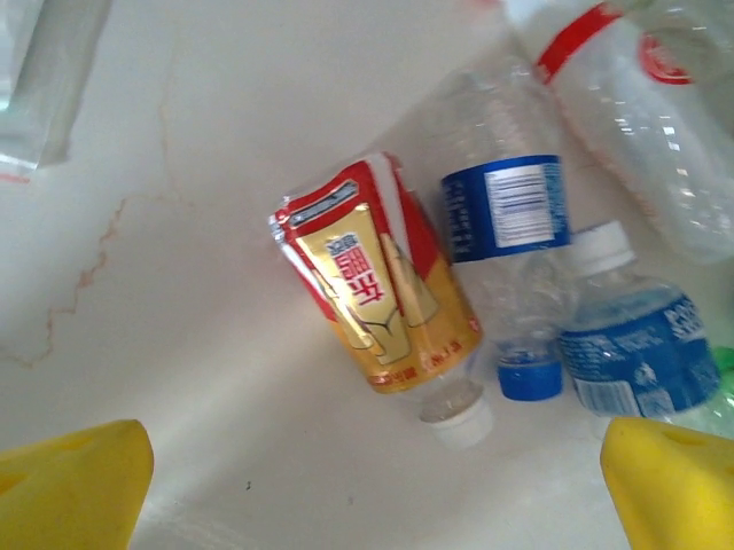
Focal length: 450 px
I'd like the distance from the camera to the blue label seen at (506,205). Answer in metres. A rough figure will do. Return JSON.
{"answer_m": 0.19}
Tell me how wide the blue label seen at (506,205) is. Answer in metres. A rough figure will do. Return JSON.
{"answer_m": 0.05}
